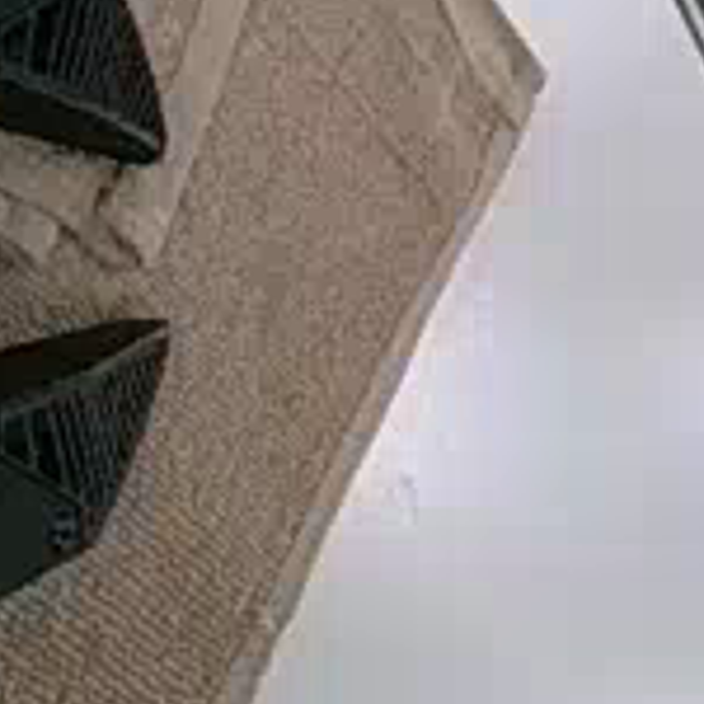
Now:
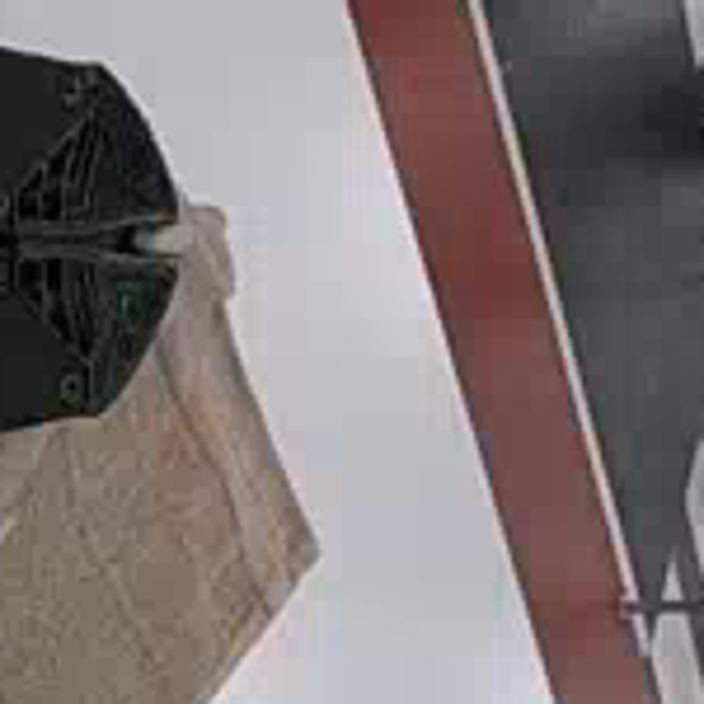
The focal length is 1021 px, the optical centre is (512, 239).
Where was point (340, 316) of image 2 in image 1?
out of view
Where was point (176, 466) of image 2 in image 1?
out of view
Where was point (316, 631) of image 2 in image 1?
[561, 169]
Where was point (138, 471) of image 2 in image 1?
out of view
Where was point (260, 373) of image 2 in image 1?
out of view
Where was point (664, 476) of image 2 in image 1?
out of view
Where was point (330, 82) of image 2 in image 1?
out of view
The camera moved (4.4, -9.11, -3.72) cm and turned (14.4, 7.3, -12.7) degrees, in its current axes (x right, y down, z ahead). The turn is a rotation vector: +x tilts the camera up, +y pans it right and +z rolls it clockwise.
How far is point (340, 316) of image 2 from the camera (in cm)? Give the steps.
Same point in image 1: out of view, so can't triangulate
Depth by eye ≈ 46.1 cm
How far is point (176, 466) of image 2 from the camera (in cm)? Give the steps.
Same point in image 1: out of view, so can't triangulate
Depth by eye ≈ 33.6 cm
